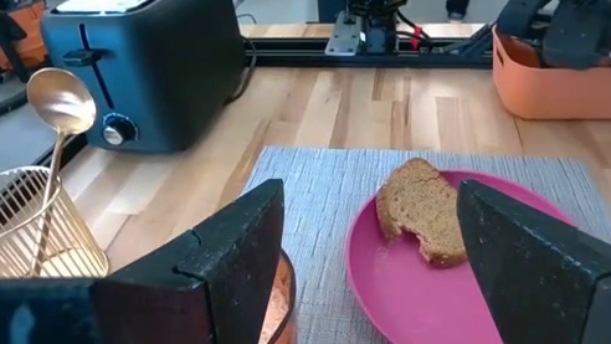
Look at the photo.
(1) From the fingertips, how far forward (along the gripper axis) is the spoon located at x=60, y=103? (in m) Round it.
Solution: 0.18 m
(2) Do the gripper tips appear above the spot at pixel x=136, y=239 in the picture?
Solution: Yes
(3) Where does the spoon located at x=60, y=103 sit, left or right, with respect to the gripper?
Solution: Left
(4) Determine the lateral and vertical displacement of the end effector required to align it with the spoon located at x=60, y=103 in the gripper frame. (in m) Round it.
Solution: 0.21 m to the left; 0.03 m down
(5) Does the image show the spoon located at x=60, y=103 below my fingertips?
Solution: No
